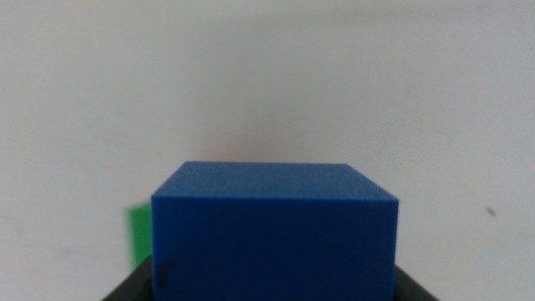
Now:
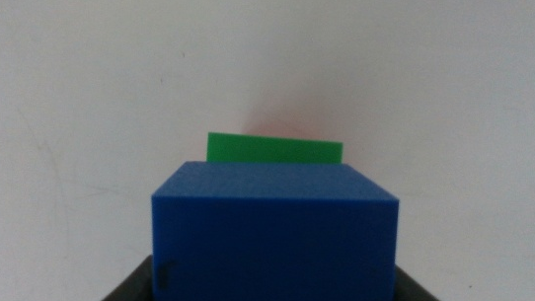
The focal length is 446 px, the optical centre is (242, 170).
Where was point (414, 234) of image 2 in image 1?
hidden
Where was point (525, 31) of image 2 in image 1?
[447, 59]
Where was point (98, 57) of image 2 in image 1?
[49, 127]
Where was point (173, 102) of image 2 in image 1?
[123, 161]
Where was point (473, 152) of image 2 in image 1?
[411, 179]
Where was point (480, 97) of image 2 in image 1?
[411, 126]
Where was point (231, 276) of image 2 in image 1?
moved
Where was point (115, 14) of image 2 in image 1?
[61, 85]
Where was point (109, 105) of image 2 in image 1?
[63, 170]
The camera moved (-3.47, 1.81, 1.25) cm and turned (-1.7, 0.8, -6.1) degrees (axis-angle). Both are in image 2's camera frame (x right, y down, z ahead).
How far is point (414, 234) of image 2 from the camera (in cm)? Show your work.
Same point in image 1: hidden, so can't triangulate
Estimated depth ≈ 25.9 cm
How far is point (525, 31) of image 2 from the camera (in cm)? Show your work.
Same point in image 1: (447, 59)
Lens distortion: small
Without the rotation = (447, 59) rotated by (1.7, -0.8, 6.1) degrees = (452, 68)
Parallax in x = 452 − 525 = -73 px
Pixels from centre = 452 − 242 = 210 px
Depth = (focal length × move right − pixels from centre × move ahead) / parallax = (446 × (-3.47) − 210 × 1.25) / (-73) = (-1547.62 − 262.5) / (-73) = -1810.12 / (-73) = 24.8 cm
